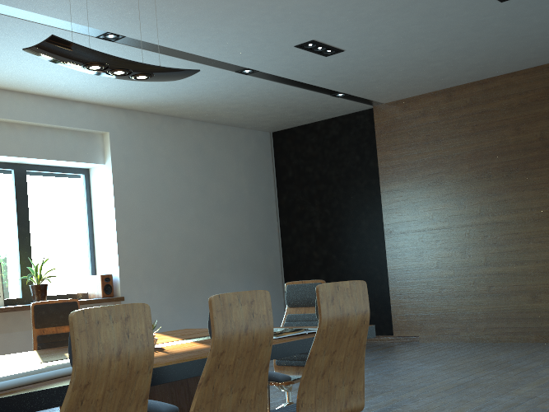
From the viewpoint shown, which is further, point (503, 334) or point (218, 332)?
point (503, 334)

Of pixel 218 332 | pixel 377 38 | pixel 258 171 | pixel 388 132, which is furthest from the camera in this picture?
pixel 258 171

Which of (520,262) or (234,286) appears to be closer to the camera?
(520,262)

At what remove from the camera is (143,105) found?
1025cm

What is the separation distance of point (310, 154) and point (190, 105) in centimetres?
275

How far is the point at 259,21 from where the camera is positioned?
739 cm

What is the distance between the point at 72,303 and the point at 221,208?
6183 mm

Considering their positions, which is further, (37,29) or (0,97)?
(0,97)

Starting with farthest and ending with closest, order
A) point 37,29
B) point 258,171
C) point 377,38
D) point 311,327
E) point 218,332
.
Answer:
point 258,171
point 377,38
point 37,29
point 311,327
point 218,332

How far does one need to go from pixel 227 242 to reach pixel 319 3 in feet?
18.0

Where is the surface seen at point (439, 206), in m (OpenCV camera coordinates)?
(2.42, 0.01, 10.99)

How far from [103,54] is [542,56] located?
7.10 meters

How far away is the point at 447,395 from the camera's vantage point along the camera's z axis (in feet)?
21.4

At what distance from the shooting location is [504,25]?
8289 millimetres

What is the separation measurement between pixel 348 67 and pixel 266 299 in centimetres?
649

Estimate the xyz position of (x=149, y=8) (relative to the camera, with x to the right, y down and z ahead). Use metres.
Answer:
(-1.15, -1.81, 6.74)

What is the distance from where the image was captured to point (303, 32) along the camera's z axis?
785 cm

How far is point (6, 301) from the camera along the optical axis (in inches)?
355

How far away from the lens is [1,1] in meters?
6.22

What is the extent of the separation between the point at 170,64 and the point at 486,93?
4689 millimetres

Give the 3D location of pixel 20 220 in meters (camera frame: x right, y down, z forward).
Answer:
(-3.32, 0.19, 9.35)

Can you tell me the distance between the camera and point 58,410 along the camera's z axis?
7094 mm

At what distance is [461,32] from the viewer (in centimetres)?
840
